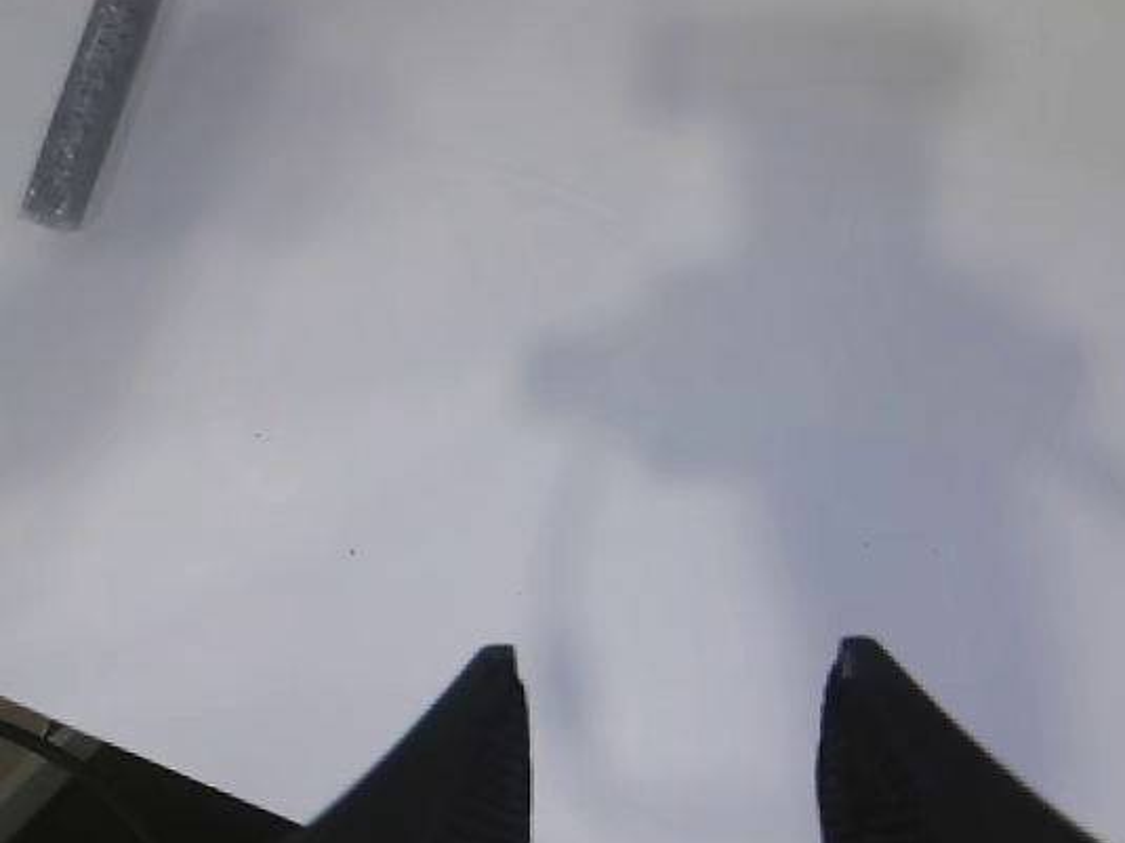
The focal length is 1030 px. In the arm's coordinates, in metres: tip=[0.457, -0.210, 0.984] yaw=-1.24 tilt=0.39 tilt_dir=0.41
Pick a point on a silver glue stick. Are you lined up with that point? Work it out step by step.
Silver glue stick: pixel (89, 106)
Going straight down, the gripper lands at: (676, 511)
Offset right in the picture ≈ -0.183 m
Offset up in the picture ≈ 0.127 m
Picture right, in the arm's axes = (cos(yaw), sin(yaw)) = (cos(-1.24), sin(-1.24)) = (0.325, -0.946)
Picture up, in the arm's axes = (-sin(yaw), cos(yaw)) = (0.946, 0.325)
Move = offset right × picture right + offset up × picture up = -0.183 × (0.325, -0.946) + 0.127 × (0.946, 0.325) = (0.061, 0.214) m
Goal = tip + move = (0.457, -0.210) + (0.061, 0.214) = (0.518, 0.004) m
Length of the move = √(0.061² + 0.214²) = 0.223 m
Lined up (within 0.02 m)? 0.223 ≥ 0.02, so no
